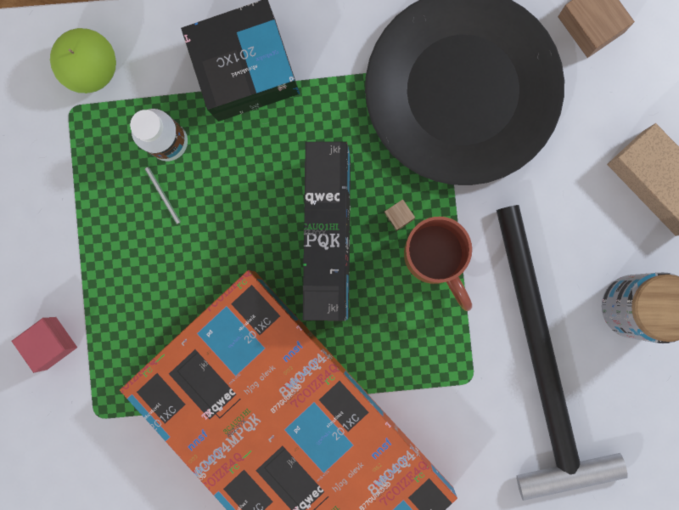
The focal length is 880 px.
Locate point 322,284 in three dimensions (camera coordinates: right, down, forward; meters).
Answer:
(-0.016, 0.028, 0.853)

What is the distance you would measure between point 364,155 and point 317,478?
34.6cm

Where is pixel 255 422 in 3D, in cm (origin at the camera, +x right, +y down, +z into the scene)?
(-8.5, 17.0, 89.7)

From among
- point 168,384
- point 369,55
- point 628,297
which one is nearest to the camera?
point 628,297

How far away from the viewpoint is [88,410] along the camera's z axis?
3.154ft

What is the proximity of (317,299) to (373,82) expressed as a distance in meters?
0.253

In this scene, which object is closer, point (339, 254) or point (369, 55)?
point (339, 254)

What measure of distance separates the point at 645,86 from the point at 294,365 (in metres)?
0.481

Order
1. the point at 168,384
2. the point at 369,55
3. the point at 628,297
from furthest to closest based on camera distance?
the point at 369,55 > the point at 168,384 > the point at 628,297

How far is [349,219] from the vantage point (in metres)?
0.935

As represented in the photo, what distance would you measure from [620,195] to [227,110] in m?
0.432

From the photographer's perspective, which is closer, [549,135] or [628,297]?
[628,297]

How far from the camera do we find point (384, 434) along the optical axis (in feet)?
2.919

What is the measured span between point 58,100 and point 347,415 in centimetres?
47.2

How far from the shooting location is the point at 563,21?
95.1cm

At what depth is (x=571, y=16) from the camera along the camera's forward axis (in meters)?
0.921

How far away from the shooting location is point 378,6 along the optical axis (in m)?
0.967

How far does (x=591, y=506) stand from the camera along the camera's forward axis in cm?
93.1

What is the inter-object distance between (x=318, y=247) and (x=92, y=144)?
0.994 feet

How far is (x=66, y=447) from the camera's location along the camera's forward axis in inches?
37.82

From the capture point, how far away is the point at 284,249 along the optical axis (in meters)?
0.958

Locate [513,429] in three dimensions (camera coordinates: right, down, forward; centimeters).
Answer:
(18.6, 18.6, 93.9)
